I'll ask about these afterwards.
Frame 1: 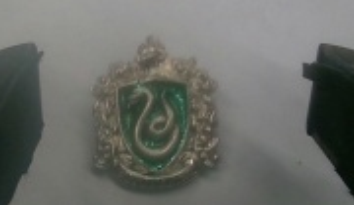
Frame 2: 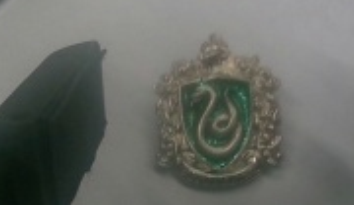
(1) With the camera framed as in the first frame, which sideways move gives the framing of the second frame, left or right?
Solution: Left
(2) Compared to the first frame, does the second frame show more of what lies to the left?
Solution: Yes
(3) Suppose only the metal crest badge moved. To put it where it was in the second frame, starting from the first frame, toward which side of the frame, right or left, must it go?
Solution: Right
